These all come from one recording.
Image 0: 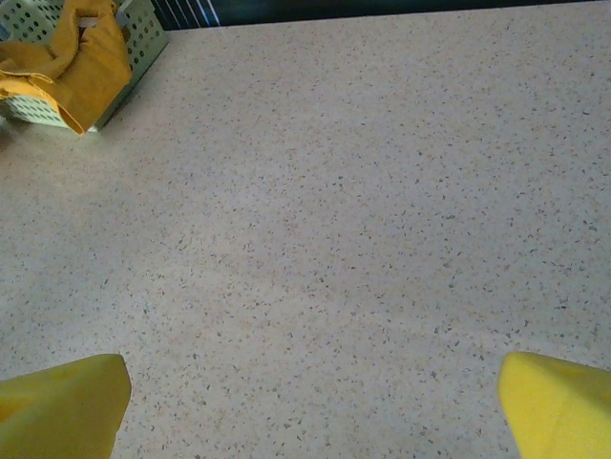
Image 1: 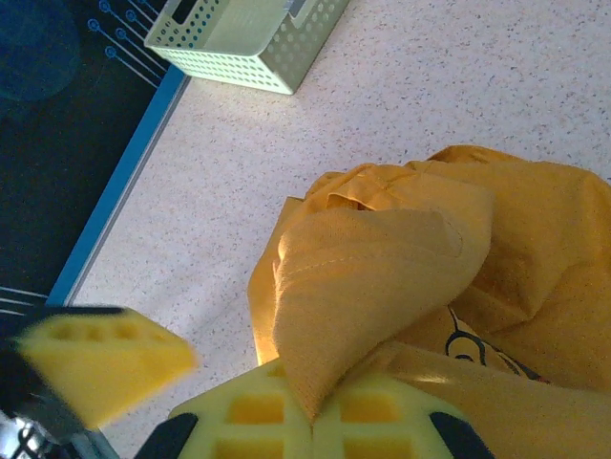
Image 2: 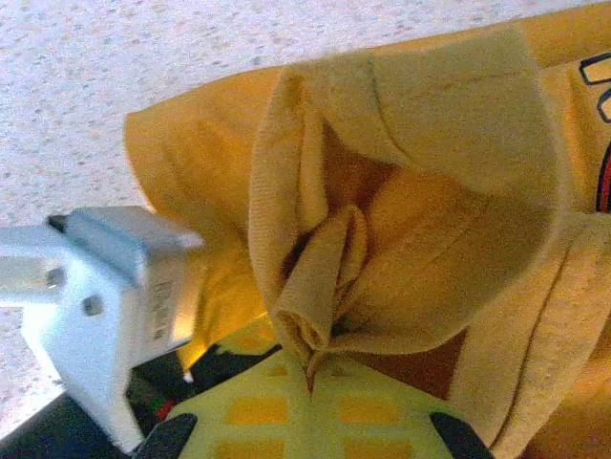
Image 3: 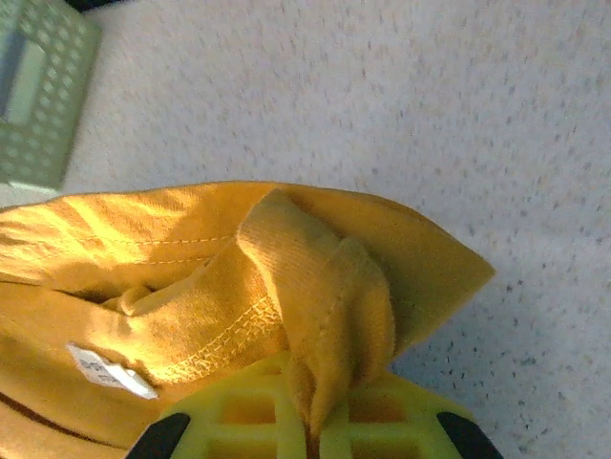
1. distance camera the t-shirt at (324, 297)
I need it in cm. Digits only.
6.2
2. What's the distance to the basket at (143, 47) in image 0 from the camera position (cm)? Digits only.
52.8
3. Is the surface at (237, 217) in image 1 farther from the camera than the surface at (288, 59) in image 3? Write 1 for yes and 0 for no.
1
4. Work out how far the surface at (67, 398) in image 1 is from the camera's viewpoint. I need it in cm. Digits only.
15.5
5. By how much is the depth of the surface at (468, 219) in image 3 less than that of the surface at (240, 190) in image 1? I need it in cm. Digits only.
26.0
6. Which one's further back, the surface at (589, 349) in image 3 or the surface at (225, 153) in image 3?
surface at (225, 153) in image 3
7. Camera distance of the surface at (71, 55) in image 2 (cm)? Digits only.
21.1
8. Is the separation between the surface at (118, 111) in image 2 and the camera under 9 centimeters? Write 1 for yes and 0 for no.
0
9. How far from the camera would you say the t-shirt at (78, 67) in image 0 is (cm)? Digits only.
42.5
